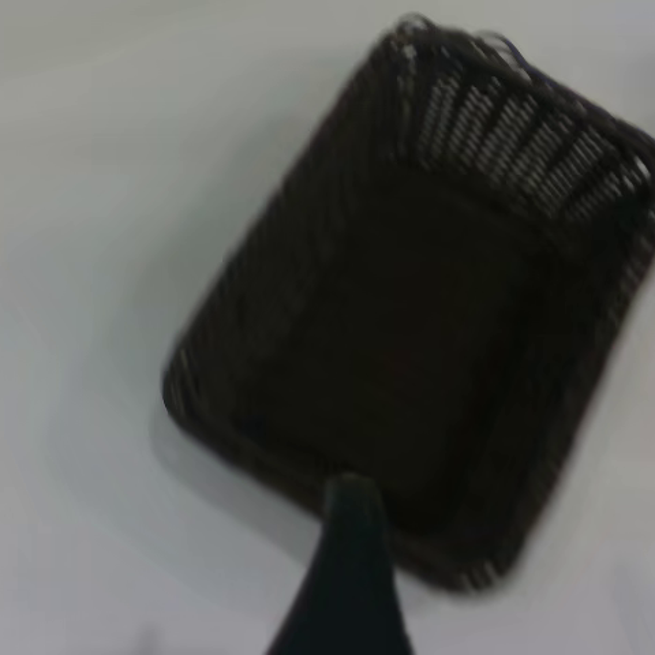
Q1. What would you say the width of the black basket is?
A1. 19.9 centimeters.

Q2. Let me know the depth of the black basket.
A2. 55.0 centimeters.

